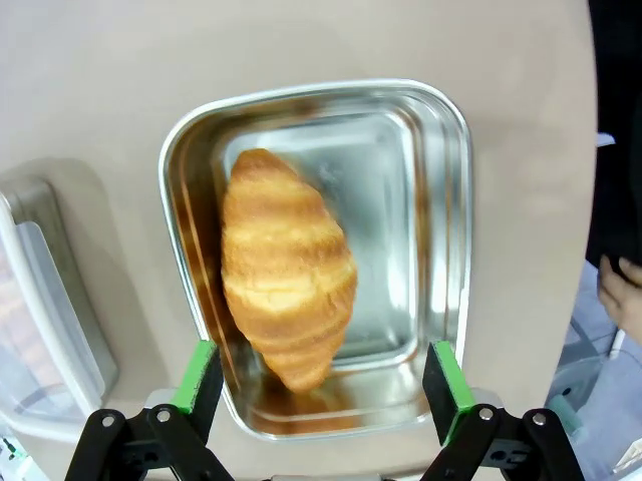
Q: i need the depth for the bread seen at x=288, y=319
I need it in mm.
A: 167
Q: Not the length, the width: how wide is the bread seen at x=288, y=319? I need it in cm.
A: 6.7
